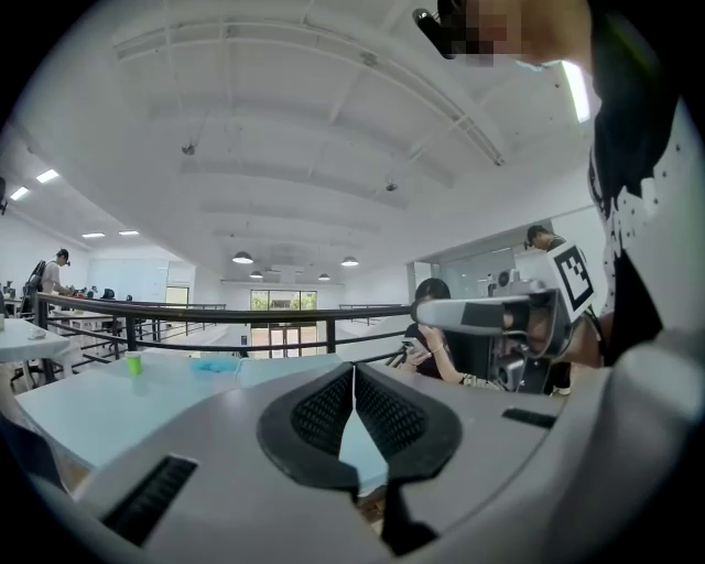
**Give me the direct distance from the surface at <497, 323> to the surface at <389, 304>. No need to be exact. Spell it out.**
Six hundred eighteen centimetres.

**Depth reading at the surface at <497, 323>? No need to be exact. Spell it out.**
Twelve centimetres.

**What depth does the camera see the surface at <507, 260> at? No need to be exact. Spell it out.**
Three hundred ninety-six centimetres.

